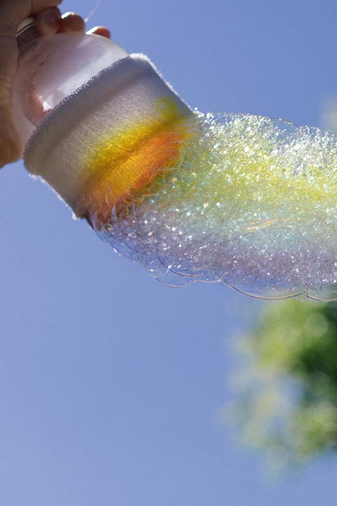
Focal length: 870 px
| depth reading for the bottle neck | 53.0 centimetres. |
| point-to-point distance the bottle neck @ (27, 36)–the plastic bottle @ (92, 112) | 8.1 centimetres. |
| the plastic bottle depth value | 48.8 centimetres. |
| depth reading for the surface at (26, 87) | 53.1 centimetres. |
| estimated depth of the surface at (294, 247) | 48.8 centimetres. |
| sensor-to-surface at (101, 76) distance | 49.0 centimetres. |
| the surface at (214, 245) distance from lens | 48.9 centimetres. |
